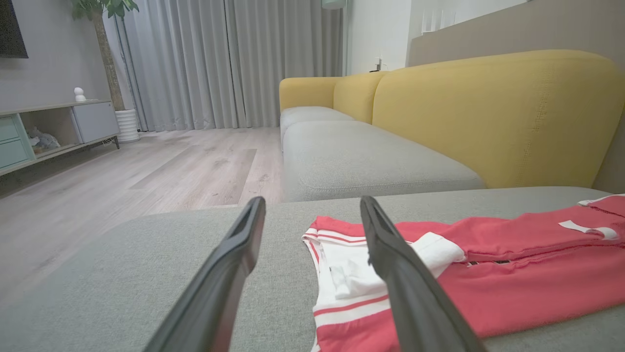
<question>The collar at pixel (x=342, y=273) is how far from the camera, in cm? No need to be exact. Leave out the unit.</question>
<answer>23</answer>
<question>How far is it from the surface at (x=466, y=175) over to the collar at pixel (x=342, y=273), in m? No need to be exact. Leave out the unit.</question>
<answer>0.61</answer>
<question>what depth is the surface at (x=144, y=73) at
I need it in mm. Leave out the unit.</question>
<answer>3133</answer>
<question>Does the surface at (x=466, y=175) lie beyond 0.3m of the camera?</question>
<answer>Yes.</answer>
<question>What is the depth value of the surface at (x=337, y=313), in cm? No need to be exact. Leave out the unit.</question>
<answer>20</answer>
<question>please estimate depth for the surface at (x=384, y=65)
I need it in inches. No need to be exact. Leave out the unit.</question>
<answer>81</answer>
